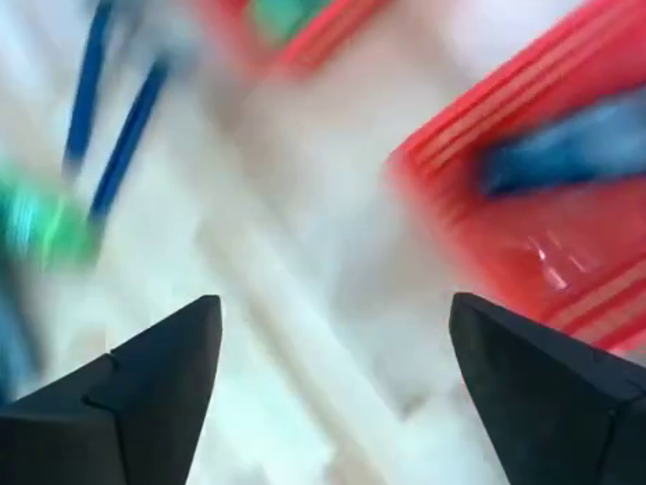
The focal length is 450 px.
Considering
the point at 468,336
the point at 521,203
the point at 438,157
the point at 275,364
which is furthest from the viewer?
the point at 275,364

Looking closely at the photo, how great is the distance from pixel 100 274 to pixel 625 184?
0.30 meters

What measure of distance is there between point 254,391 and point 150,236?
113 millimetres

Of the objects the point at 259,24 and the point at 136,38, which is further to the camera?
the point at 136,38

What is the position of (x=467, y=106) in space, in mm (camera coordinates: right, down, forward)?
(57, -54, 183)

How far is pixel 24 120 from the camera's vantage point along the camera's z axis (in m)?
0.30

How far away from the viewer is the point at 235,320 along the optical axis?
0.27 meters

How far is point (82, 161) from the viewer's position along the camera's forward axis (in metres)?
0.29

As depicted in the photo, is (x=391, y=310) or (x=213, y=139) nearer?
(x=391, y=310)

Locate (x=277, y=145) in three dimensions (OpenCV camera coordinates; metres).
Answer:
(-0.026, -0.056, 0.258)

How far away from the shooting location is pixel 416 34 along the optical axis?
0.24 m

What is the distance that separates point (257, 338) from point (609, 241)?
187mm

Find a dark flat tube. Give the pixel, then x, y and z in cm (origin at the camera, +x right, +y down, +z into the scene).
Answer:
(605, 134), at (12.5, -4.8, 20.5)

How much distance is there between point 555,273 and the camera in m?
0.22

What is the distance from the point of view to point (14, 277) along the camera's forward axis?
29.4 cm

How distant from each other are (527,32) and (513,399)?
20.8 cm

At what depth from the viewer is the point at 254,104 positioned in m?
0.26

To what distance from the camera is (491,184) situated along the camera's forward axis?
209mm
